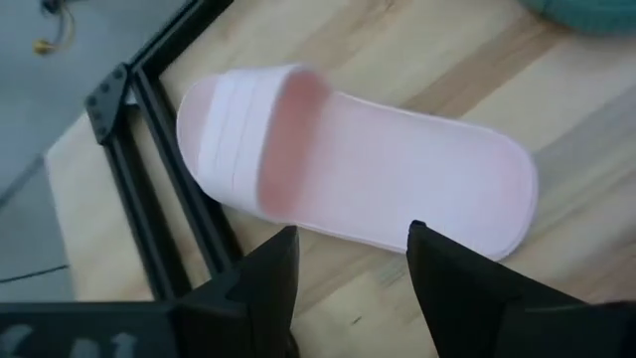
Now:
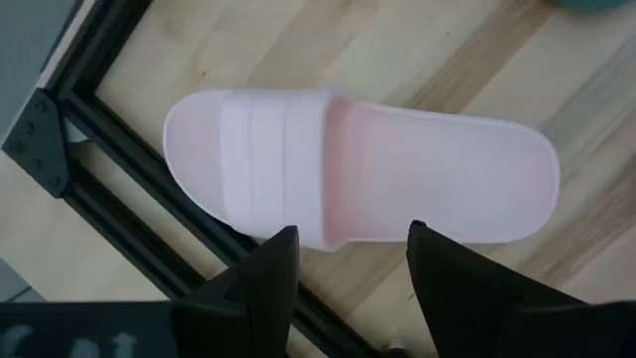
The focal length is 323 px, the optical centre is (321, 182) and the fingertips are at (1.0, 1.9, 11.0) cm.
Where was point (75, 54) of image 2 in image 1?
[154, 40]
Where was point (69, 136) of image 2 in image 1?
[126, 99]
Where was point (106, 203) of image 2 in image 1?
[128, 155]
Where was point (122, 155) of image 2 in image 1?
[154, 121]
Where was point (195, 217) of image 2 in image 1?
[181, 174]
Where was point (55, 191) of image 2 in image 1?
[99, 139]
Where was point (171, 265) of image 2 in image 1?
[150, 216]
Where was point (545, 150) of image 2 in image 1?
[522, 164]
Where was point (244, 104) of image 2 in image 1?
[234, 81]
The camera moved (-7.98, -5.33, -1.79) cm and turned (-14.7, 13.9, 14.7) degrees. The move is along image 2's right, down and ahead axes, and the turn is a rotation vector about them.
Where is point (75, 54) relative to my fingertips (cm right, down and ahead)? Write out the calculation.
Match in image 1: (154, 40)
Lens distortion: small
With the camera's turn undone = (154, 40) rotated by (14.7, -13.9, -14.7) degrees = (-64, -38)
Disparity in x = -64 − 75 = -139 px
Pixels from centre = -64 − 321 = -385 px
Depth = (focal length × move right − pixels from centre × move ahead) ÷ disparity = (323 × (-7.98) − (-385) × (-1.79)) ÷ (-139) = (-2577.54 − 689.15) ÷ (-139) = -3266.69 ÷ (-139) = 23.5 cm
Right of the camera ≈ -18.2 cm
Down from the camera ≈ -9.4 cm
From the fingertips = (right, down, depth) − fingertips = (-18.2, -9.4, 23.5) − (1.0, 1.9, 11.0) = (-19.2, -11.3, 12.5) cm
Between the fingers? no
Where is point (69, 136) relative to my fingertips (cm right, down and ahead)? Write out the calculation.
Match in image 1: (126, 99)
Lens distortion: small
With the camera's turn undone = (126, 99) rotated by (14.7, -13.9, -14.7) degrees = (-65, 56)
Disparity in x = -65 − 69 = -134 px
Pixels from centre = -65 − 321 = -386 px
Depth = (focal length × move right − pixels from centre × move ahead) ÷ disparity = (323 × (-7.98) − (-386) × (-1.79)) ÷ (-134) = (-2577.54 − 690.94) ÷ (-134) = -3268.48 ÷ (-134) = 24.4 cm
Right of the camera ≈ -19.3 cm
Down from the camera ≈ -3.5 cm
From the fingertips = (right, down, depth) − fingertips = (-19.3, -3.5, 24.4) − (1.0, 1.9, 11.0) = (-20.3, -5.4, 13.4) cm
Between the fingers? no
